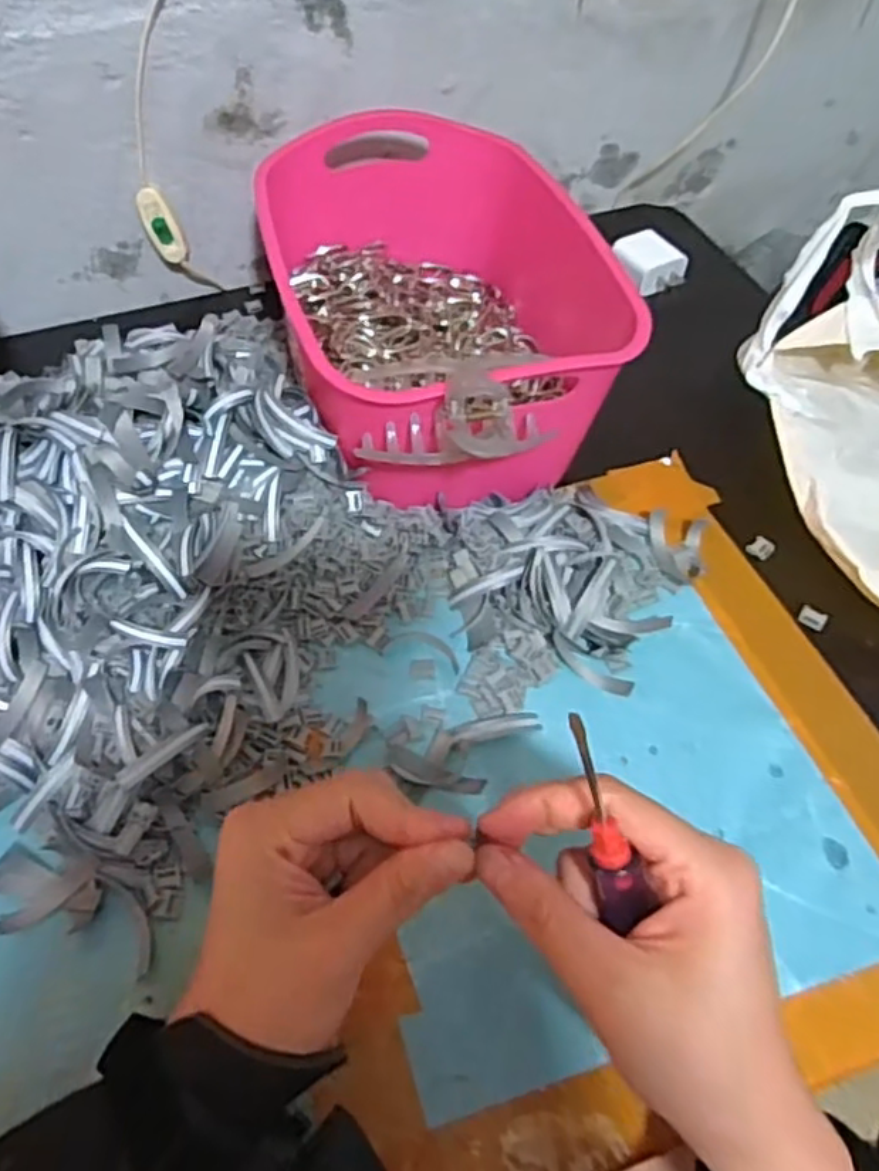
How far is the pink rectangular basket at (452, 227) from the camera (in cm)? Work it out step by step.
Endpoints: (282, 312), (652, 314)
Actual size ≈ 23.7 cm
Apparent size = √((652 - 282)² + (314 - 312)²) = 370 px
Focal length ≈ 830 px
Depth = focal length × actual size / apparent size = 830 × 23.7 / 370 = 53.2 cm
